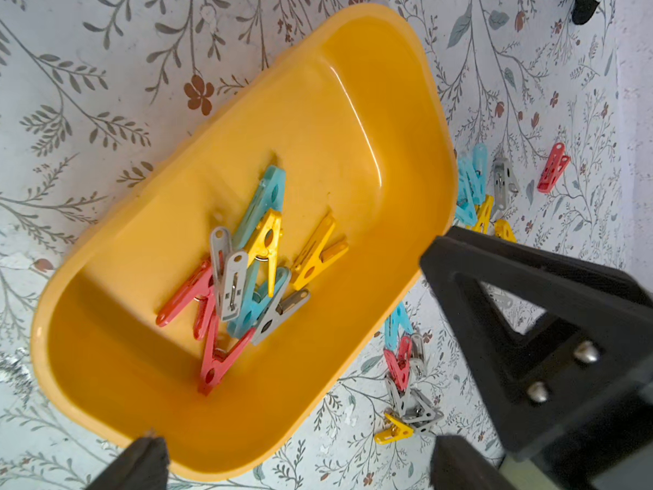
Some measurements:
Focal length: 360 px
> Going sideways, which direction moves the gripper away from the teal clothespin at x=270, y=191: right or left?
Right
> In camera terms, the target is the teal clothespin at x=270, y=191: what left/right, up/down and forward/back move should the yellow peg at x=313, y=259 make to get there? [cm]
Left by 2.8 cm, up by 4.1 cm and back by 3.7 cm
